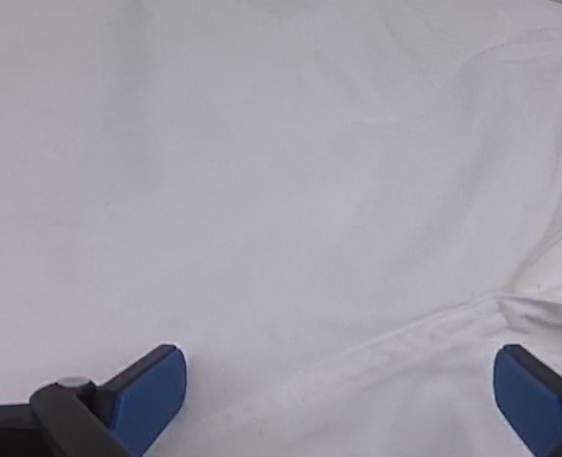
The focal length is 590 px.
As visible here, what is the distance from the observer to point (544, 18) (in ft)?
0.94

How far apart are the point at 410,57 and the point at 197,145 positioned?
0.352ft

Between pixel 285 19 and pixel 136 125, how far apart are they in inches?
3.55

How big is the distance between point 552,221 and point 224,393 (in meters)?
0.13

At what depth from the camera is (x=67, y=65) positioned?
243 mm

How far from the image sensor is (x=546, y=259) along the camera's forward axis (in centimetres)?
19.2

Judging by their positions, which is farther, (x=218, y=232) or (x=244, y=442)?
(x=218, y=232)

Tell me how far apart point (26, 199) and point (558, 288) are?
19.1 centimetres

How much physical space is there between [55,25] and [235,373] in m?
0.19

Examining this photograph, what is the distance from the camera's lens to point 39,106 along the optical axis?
23.1cm

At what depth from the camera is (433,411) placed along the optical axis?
0.543ft

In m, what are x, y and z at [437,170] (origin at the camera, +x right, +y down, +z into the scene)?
(0.058, -0.022, 0.215)

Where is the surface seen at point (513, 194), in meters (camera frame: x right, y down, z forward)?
(0.086, -0.012, 0.207)

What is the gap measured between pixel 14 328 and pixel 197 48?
14.2 centimetres

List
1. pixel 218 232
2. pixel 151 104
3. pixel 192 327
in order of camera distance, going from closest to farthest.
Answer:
pixel 192 327
pixel 218 232
pixel 151 104

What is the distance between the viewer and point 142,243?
195mm

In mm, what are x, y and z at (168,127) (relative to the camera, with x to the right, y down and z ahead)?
(-44, -39, 226)

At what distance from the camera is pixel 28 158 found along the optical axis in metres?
0.21

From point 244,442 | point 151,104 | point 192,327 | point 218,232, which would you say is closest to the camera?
point 244,442

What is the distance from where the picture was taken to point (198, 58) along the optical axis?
24.7 cm

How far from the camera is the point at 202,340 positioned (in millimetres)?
172

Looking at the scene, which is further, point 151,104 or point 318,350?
point 151,104
